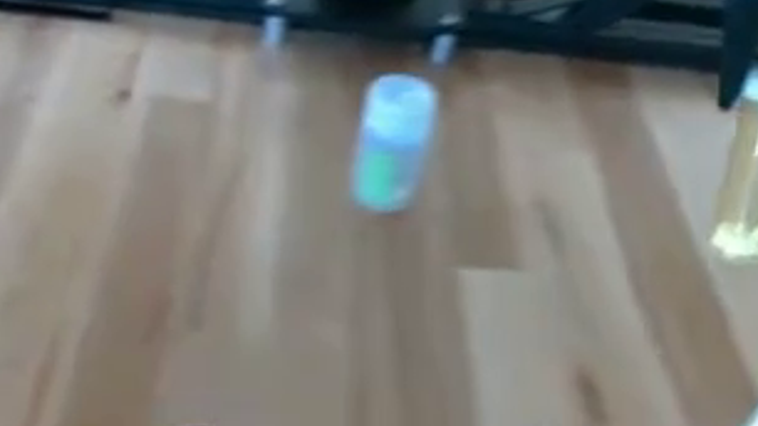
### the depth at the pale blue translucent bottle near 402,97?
I'd estimate 36.7 centimeters.

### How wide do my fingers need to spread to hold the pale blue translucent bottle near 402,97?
I'd put it at 3.2 centimeters.

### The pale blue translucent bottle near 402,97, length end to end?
close to 6.4 centimeters

